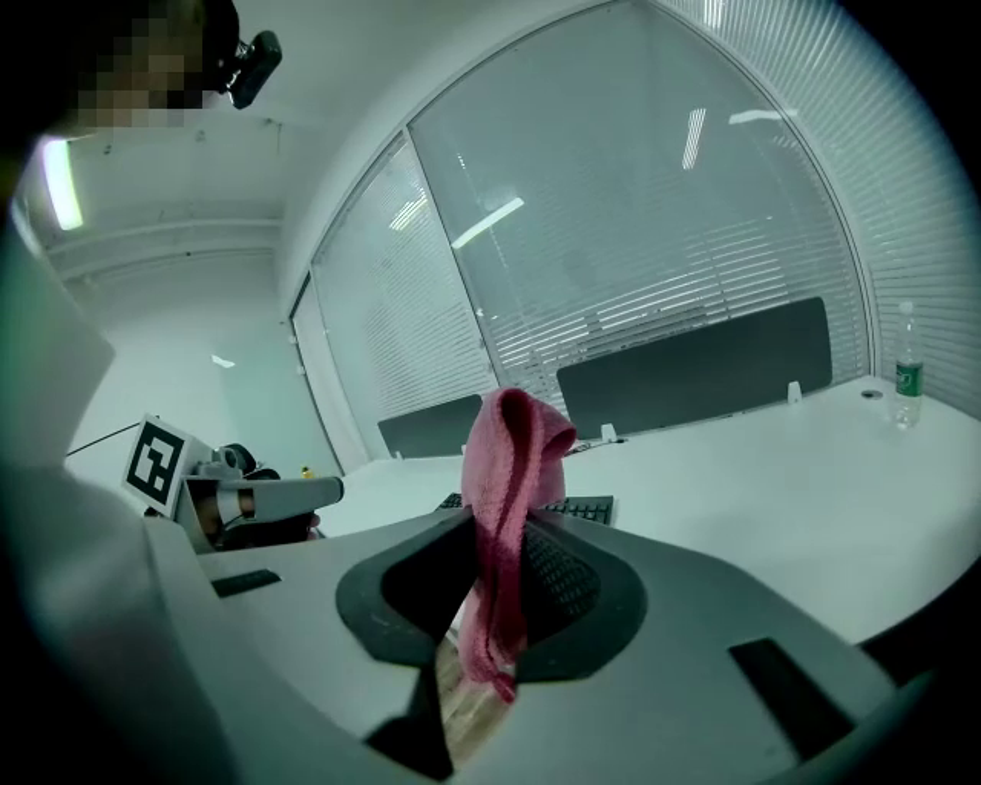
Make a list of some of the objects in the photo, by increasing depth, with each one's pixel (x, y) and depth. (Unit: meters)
1. black keyboard: [600, 509]; 0.373 m
2. dark gray desk divider: [440, 430]; 1.015 m

